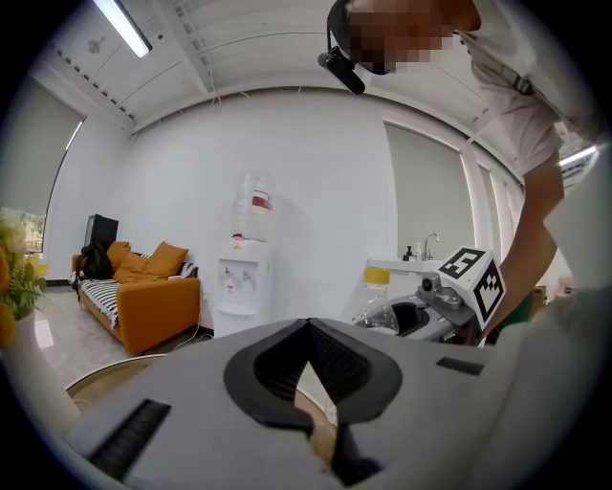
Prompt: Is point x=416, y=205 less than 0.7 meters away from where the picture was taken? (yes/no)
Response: no

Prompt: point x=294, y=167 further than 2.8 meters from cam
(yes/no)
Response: no

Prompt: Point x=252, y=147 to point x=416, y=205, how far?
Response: about 1.77 meters

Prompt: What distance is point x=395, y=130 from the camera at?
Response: about 1.40 meters

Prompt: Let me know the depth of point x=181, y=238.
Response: about 1.12 meters

